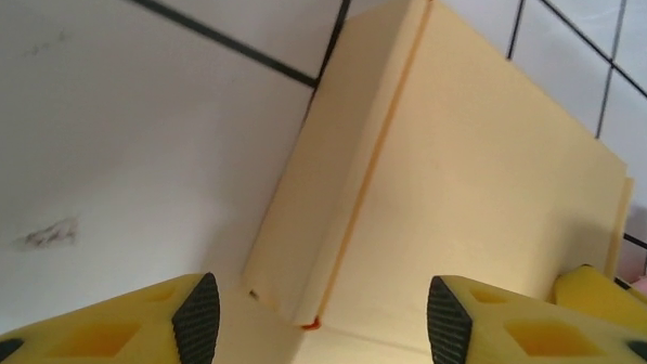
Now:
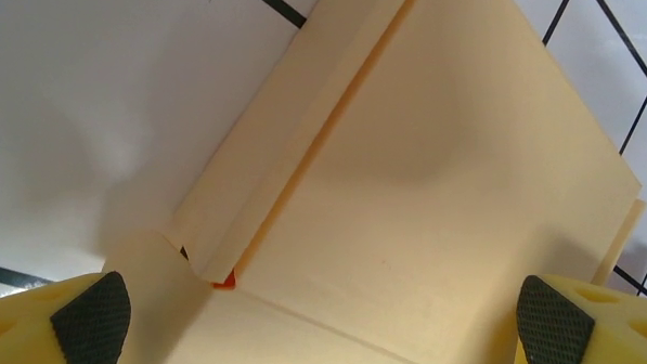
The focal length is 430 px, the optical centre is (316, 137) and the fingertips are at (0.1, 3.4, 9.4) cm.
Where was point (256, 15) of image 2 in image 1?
[277, 85]
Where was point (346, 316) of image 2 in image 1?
[410, 332]
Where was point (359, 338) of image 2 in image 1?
[423, 349]
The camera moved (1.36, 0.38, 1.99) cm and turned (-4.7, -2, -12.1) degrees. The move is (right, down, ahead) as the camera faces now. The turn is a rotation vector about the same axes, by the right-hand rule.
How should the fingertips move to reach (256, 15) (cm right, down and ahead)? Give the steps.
In image 1: (277, 85)
Lens distortion: small
Corrected for the turn = (277, 85) rotated by (4.7, 2, 12.1) degrees = (307, 44)
Parallax in x = 307 - 256 = 51 px
Pixels from centre = 307 - 316 = -9 px
Depth = (focal length * move right - pixels from centre * move ahead) / parallax = (430 * 1.36 - (-9) * 1.99) / 51 = (584.8 - (-17.91)) / 51 = 602.71 / 51 = 11.8 cm
Right of the camera = (x - centre x) * depth / focal length = (256 - 316) * 11.8 / 430 = -1.6 cm
Down from the camera = (y - centre y) * depth / focal length = (15 - 137) * 11.8 / 430 = -3.3 cm
Offset = (right, down, depth) - fingertips = (-1.6, -3.3, 11.8) - (0.1, 3.4, 9.4) = (-1.7, -6.7, 2.4) cm
Between the fingers? no
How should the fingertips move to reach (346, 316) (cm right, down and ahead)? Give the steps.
In image 1: (410, 332)
Lens distortion: small
Corrected for the turn = (410, 332) rotated by (4.7, 2, 12.1) degrees = (384, 308)
Parallax in x = 384 - 346 = 38 px
Pixels from centre = 384 - 316 = 68 px
Depth = (focal length * move right - pixels from centre * move ahead) / parallax = (430 * 1.36 - 68 * 1.99) / 38 = (584.8 - 135.32) / 38 = 449.48 / 38 = 11.8 cm
Right of the camera = (x - centre x) * depth / focal length = (346 - 316) * 11.8 / 430 = 0.8 cm
Down from the camera = (y - centre y) * depth / focal length = (316 - 137) * 11.8 / 430 = 4.9 cm
Offset = (right, down, depth) - fingertips = (0.8, 4.9, 11.8) - (0.1, 3.4, 9.4) = (0.7, 1.5, 2.4) cm
Between the fingers? no
